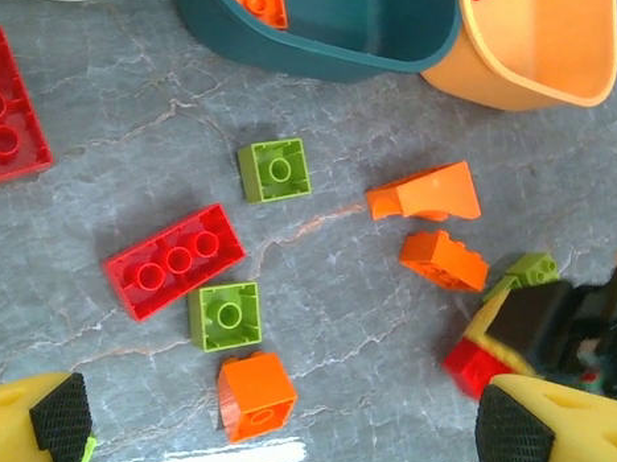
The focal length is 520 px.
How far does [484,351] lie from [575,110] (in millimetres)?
256

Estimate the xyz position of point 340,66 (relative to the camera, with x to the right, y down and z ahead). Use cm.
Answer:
(1.7, -8.7, 27.3)

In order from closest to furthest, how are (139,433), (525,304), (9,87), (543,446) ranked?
(543,446) < (9,87) < (139,433) < (525,304)

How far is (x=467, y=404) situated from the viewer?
0.379 m

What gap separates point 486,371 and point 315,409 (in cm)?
11.3

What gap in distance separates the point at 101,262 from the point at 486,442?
209mm

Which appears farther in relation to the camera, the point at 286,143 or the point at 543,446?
the point at 286,143

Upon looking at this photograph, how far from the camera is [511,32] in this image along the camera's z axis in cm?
42.0

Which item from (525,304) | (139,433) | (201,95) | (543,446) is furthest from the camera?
(525,304)

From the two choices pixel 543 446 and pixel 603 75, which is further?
pixel 603 75

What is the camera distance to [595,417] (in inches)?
3.00

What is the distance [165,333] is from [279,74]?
0.538ft

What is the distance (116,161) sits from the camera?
258 millimetres

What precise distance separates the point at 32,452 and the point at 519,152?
418 mm

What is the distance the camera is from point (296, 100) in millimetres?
316

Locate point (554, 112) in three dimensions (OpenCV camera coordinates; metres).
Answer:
(0.209, -0.101, 0.450)

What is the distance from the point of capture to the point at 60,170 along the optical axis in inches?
9.60

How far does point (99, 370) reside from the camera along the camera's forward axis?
0.251 meters

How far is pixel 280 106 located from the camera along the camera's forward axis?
0.310 metres

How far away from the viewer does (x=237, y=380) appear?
0.268m

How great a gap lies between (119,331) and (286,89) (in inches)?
6.63

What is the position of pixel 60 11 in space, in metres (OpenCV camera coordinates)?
(-0.124, -0.110, 0.246)

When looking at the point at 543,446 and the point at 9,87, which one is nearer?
the point at 543,446
